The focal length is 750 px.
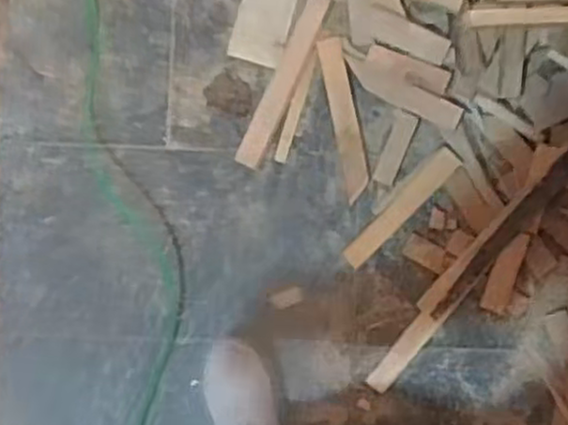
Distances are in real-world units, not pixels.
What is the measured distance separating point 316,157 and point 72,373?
50.0 cm

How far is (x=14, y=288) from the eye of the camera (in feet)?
3.936

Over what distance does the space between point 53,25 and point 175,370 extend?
1.838 feet

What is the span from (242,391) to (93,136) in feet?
1.488

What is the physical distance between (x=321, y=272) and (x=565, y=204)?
15.10 inches

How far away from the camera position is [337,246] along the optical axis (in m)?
1.132

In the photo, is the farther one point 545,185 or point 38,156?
point 38,156

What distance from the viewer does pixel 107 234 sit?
1194 millimetres

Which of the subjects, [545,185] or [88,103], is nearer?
[545,185]

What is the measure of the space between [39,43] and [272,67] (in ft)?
1.182

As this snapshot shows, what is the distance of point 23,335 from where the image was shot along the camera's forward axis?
1.191 metres

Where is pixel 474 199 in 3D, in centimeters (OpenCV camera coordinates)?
(29.0, -2.0, 110.4)

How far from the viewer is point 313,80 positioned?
1.148 metres

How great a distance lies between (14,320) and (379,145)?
0.617m

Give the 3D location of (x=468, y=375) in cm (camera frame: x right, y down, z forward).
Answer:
(28.1, 25.0, 109.9)

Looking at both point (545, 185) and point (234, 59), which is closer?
point (545, 185)

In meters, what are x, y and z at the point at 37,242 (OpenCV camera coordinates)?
(-0.371, 0.049, 1.203)

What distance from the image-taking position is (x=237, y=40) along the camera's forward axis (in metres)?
1.178

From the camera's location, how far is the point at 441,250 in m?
1.110

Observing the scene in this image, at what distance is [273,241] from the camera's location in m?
1.157

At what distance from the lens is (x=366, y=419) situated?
3.654ft
